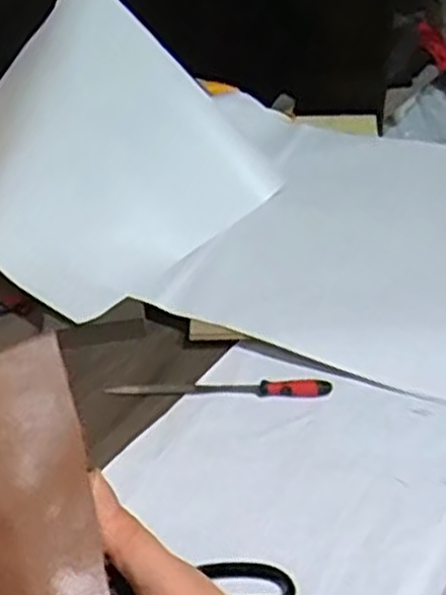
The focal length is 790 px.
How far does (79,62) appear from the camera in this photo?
2.816ft

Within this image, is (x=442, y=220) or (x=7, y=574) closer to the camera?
(x=7, y=574)

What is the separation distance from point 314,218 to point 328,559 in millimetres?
423

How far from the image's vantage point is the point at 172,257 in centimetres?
81.7

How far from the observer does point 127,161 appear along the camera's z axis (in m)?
0.825

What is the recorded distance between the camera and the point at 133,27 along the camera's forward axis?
908 millimetres

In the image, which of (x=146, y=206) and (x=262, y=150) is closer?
(x=146, y=206)

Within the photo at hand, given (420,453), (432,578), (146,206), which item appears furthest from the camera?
(146,206)

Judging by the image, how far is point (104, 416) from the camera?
27.34 inches

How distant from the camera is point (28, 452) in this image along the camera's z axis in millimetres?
232

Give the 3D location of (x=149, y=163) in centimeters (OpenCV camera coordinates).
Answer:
(-7.8, -14.0, 83.6)

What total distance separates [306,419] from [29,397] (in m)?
0.448

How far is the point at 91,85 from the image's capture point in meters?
0.845

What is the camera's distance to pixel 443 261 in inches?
32.09

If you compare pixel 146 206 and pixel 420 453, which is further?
pixel 146 206

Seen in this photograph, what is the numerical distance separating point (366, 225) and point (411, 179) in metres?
0.094

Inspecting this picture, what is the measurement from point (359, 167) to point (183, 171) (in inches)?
8.22

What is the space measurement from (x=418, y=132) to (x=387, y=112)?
13.8cm

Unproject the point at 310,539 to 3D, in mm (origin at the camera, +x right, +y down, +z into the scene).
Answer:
(63, 176, 574)

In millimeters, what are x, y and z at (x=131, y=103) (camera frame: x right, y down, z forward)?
(-99, -208, 857)

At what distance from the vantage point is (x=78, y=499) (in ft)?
0.737

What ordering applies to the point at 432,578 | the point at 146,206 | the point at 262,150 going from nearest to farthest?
the point at 432,578
the point at 146,206
the point at 262,150

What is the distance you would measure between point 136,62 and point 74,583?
75.6 centimetres
